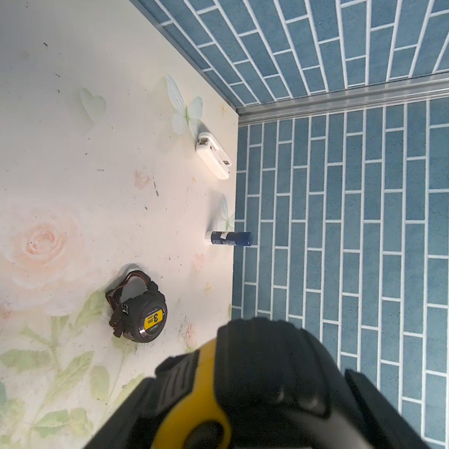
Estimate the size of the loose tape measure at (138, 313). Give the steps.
True span ≈ 8.4 cm
Edge pixels: (115, 287), (158, 335)
Span in the image = sqrt((158 - 115)^2 + (335 - 287)^2) = 64 px
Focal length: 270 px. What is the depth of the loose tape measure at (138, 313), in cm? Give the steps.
Distance from the camera = focal length * true span / span in the image = 270 * 8.4 / 64 = 35.4 cm
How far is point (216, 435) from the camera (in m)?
0.064
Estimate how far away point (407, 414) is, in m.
0.550
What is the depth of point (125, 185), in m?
0.358
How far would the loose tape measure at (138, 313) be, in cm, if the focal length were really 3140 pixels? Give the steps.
Distance from the camera = focal length * true span / span in the image = 3140 * 8.4 / 64 = 412.1 cm
